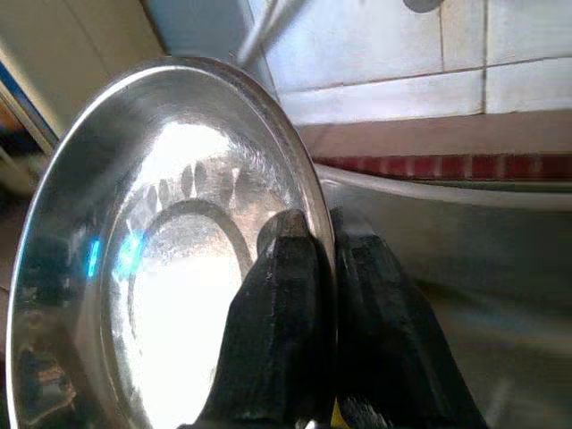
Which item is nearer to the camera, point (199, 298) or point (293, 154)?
point (293, 154)

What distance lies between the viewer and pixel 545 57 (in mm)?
242

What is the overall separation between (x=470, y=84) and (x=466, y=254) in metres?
0.130

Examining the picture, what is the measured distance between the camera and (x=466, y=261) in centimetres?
25.5

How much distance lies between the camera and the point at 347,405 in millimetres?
66

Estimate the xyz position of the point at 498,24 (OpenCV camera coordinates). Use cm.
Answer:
(14.8, -12.7, 24.3)

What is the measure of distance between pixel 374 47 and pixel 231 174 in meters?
0.216

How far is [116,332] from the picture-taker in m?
0.172

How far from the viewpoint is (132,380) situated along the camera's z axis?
6.40 inches

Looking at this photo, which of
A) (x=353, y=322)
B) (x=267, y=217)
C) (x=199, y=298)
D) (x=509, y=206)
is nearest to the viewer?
(x=353, y=322)

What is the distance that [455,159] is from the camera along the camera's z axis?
0.248 m

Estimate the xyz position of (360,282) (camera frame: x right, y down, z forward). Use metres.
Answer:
(0.014, 0.013, 0.065)

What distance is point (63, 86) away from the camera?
0.290 m

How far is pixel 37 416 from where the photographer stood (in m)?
0.155

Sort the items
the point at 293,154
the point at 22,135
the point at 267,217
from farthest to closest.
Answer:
the point at 22,135
the point at 267,217
the point at 293,154

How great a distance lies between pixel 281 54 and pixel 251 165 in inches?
9.49

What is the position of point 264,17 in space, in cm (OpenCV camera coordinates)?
(-1.6, -16.7, 31.0)

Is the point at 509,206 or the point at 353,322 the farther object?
the point at 509,206

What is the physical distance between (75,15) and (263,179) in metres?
0.291

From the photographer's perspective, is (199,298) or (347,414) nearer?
(347,414)

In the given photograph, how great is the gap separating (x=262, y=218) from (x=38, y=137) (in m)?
0.263

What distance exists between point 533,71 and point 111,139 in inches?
10.89

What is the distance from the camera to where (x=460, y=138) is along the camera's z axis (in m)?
0.266
